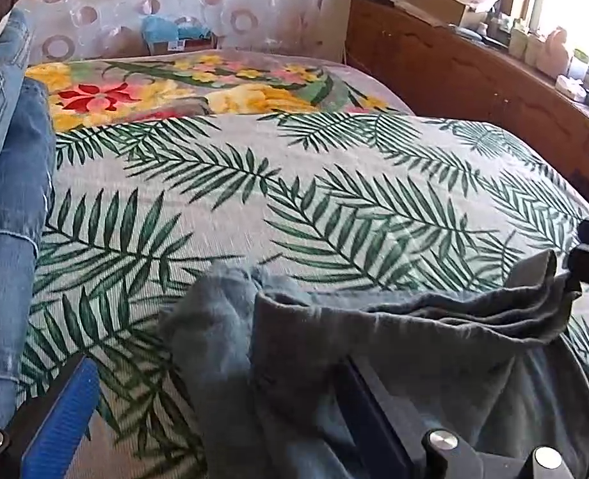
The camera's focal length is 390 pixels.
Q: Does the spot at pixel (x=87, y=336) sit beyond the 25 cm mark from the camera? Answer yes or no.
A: No
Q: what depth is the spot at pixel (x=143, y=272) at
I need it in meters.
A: 0.188 m
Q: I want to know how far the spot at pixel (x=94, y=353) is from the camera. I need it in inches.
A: 5.9 in
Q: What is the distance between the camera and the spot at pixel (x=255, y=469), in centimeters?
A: 11.6 cm
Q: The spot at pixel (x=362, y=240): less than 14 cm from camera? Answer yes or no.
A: No
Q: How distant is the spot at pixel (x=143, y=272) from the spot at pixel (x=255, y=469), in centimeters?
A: 11.4 cm
